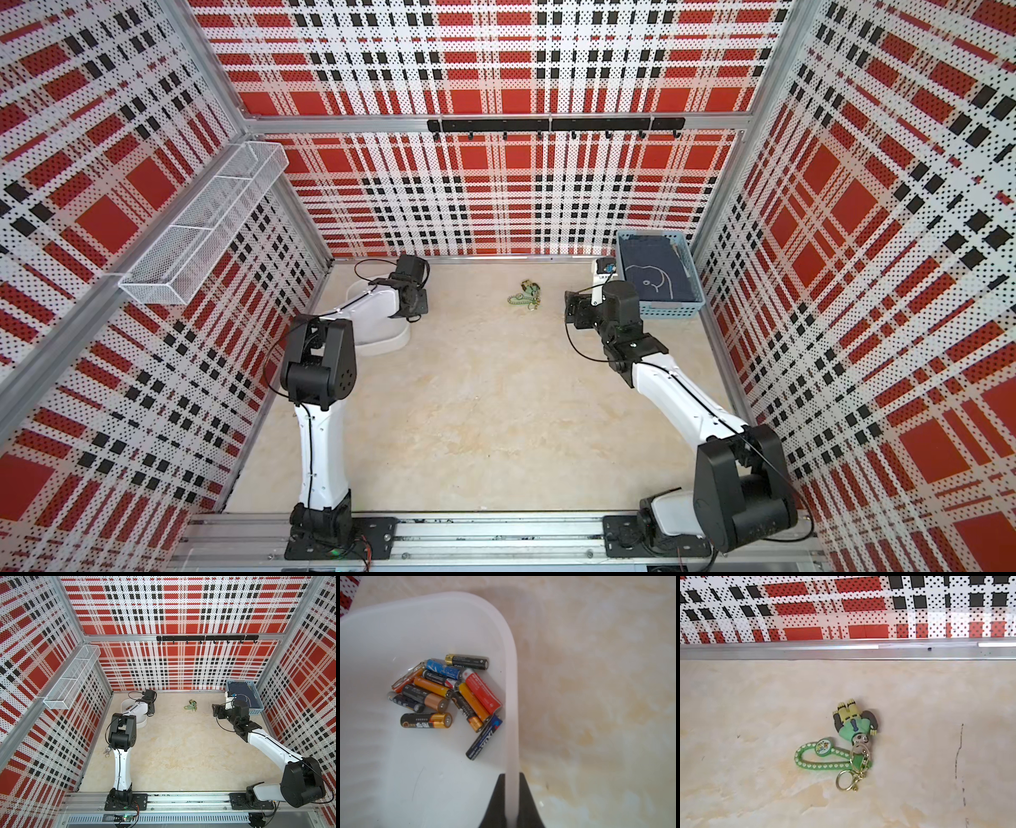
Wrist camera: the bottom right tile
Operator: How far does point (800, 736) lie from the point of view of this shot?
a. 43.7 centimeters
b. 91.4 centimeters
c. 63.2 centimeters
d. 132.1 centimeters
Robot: a
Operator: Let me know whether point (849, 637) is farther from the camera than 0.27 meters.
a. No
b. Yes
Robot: b
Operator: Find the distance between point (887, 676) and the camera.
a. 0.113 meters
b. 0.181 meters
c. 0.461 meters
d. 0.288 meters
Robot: c
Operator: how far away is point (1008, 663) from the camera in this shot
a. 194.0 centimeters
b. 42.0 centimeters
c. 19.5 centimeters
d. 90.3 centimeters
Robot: b
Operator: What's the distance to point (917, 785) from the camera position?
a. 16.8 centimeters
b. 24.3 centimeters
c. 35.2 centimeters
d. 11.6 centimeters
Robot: c
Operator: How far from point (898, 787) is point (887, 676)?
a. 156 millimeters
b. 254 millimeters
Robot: a
